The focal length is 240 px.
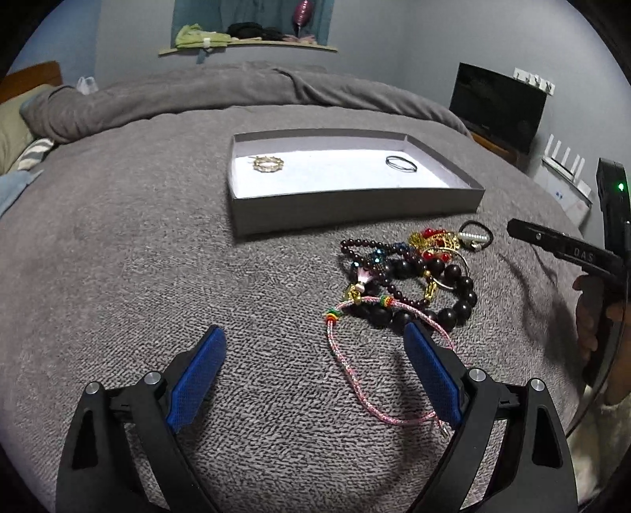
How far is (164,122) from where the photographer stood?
1.528 ft

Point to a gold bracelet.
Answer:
(269, 163)

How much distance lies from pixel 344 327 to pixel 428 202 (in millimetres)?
166

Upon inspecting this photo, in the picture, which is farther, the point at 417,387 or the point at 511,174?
the point at 511,174

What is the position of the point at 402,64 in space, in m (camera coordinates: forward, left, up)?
(1.751, -0.886, 1.989)

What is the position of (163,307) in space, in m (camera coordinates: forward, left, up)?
(0.130, 0.096, -0.029)

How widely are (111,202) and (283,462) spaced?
0.314 m

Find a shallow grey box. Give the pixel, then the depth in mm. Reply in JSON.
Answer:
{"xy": [355, 203], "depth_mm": 200}

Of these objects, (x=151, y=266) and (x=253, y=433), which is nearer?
(x=253, y=433)

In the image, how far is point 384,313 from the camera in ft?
0.442

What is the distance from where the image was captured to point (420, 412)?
0.097 metres

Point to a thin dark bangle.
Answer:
(401, 163)

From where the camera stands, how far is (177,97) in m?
0.521

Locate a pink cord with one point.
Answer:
(355, 367)

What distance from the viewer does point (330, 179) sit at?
0.277 meters

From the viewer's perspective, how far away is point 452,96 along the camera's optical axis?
127.7 centimetres

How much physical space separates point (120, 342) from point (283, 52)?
244.5cm

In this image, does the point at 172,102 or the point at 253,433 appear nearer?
the point at 253,433

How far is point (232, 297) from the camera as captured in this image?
145mm

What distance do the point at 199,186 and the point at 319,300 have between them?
20.1cm

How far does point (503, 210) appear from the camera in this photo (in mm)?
288
